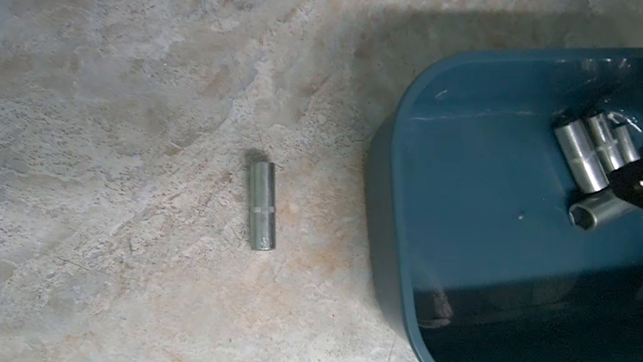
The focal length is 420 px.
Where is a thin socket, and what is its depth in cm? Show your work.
Position in the image: (572, 138)
Opposite edges: (567, 123), (596, 191)
Span in the image = sqrt((596 - 567)**2 + (191 - 123)**2) = 74 px
Real span ~ 4.7 cm
Distance = focal length * real span / span in the image = 420 * 4.7 / 74 = 26.7 cm
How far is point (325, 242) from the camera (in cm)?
25.9
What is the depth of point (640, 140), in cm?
30.1
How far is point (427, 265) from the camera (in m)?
0.27
